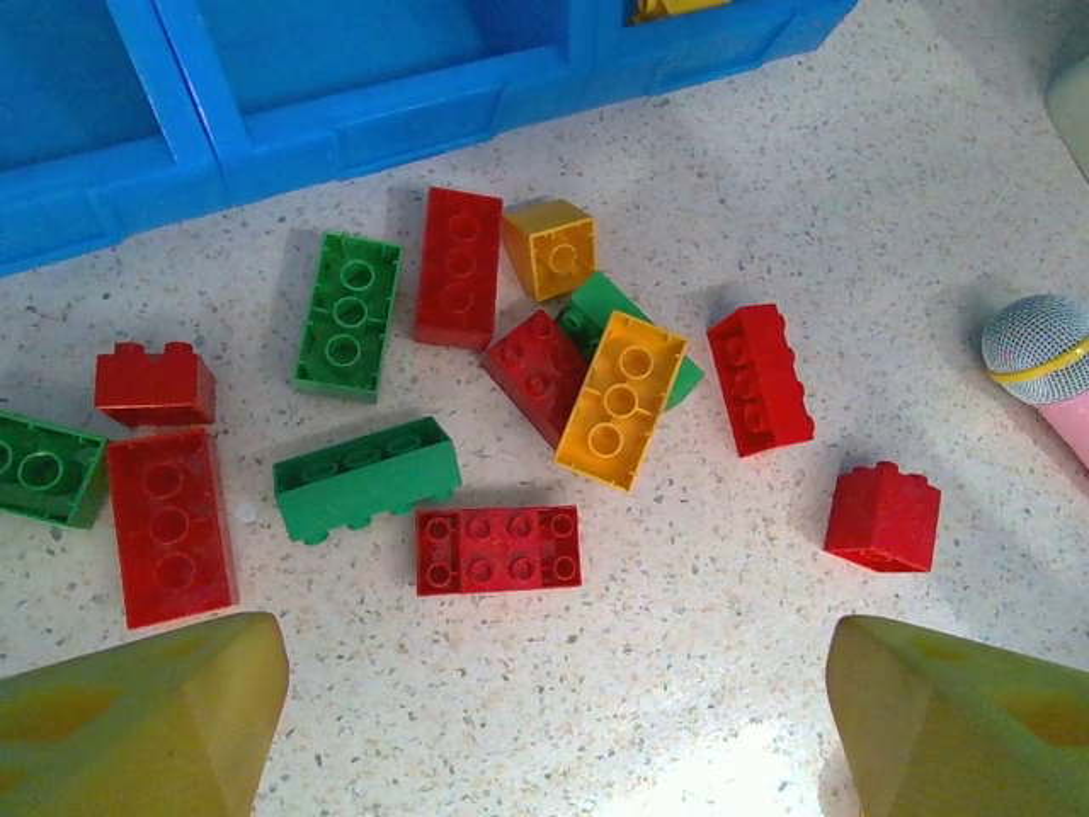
From the image, estimate how long the flat red lego near (497, 548) really is.
A) 0.063 m
B) 0.181 m
C) 0.107 m
Answer:
A) 0.063 m
Looking at the picture, what's the actual width of the flat red lego near (497, 548)?
A) 0.093 m
B) 0.018 m
C) 0.054 m
D) 0.031 m
Answer:
D) 0.031 m
What distance is there between the flat red lego near (497, 548) and the tray near (393, 138)?
A) 0.359 m
B) 0.165 m
Answer:
B) 0.165 m
